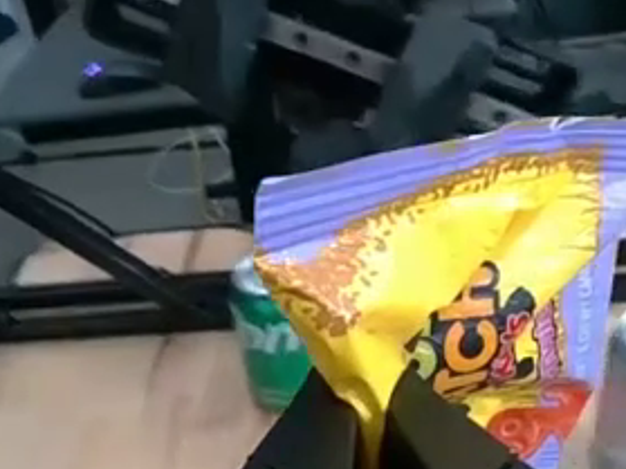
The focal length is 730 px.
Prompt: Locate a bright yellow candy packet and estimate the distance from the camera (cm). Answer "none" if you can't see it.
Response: (x=470, y=308), 11 centimetres

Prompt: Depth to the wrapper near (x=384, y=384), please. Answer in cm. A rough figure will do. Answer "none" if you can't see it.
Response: 9

